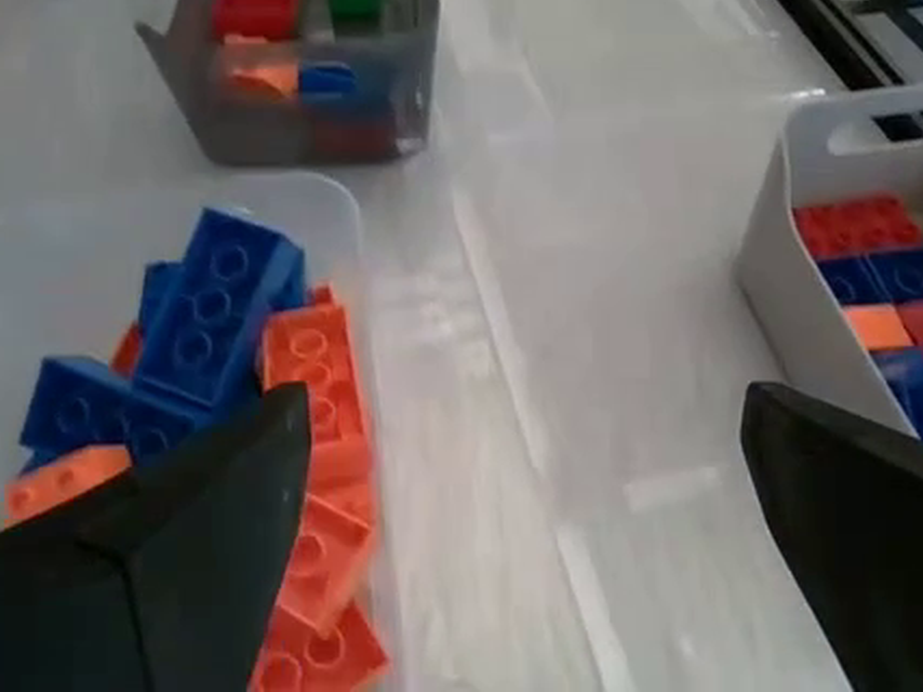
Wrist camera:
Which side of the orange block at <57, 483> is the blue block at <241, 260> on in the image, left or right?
Right.
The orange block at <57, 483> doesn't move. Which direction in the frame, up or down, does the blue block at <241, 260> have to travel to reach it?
Down.
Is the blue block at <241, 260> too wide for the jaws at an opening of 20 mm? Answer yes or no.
Yes.
